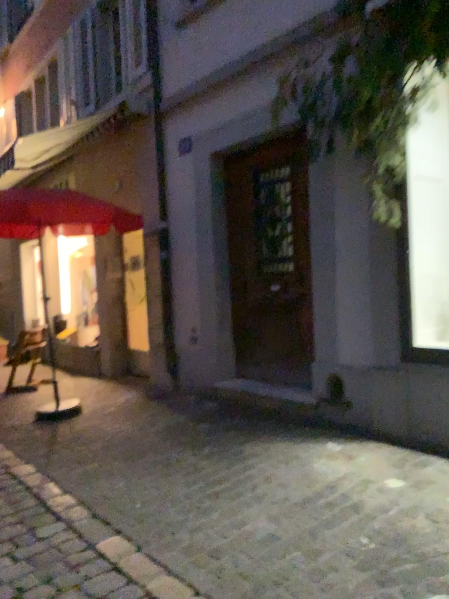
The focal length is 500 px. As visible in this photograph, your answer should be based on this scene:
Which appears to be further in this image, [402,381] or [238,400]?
[238,400]

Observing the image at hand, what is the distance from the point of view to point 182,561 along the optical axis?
2240mm

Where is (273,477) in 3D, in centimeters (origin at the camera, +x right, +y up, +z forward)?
(30, -109, 296)

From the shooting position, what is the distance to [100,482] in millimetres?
3131

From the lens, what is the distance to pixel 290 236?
4.39m

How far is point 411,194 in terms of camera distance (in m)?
3.68

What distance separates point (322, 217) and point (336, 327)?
843 millimetres

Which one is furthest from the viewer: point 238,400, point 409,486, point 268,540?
point 238,400

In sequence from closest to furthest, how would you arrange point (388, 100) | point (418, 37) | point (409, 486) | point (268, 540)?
point (268, 540)
point (409, 486)
point (418, 37)
point (388, 100)

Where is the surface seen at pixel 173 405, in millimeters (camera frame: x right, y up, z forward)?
(-470, -1040, 4668)

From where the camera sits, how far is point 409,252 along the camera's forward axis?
3578 millimetres

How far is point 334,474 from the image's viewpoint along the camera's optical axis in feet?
9.61

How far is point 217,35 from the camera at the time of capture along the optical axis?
4719mm

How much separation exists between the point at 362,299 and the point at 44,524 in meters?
2.47

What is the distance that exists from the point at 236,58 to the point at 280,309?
2225 millimetres

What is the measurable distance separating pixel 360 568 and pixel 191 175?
382 cm

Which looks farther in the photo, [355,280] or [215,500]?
[355,280]

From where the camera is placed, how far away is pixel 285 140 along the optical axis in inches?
174

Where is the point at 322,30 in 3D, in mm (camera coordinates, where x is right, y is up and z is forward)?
(732, 1936, 3701)

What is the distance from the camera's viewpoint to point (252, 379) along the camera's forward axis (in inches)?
189

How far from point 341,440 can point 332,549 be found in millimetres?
1304

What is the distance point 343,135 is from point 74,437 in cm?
310

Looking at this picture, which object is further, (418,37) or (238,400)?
(238,400)
